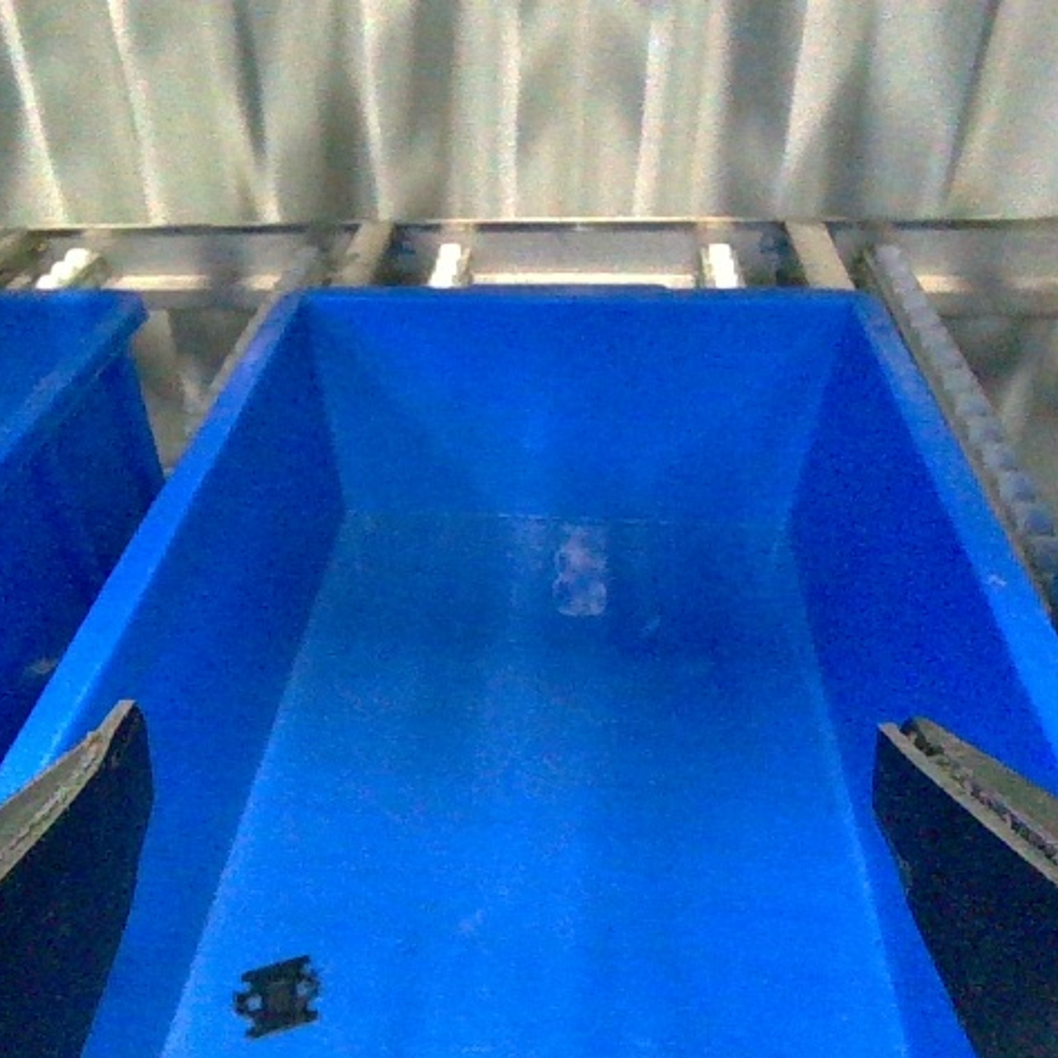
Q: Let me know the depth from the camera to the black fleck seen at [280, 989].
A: 394 millimetres
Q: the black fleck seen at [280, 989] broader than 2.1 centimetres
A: Yes
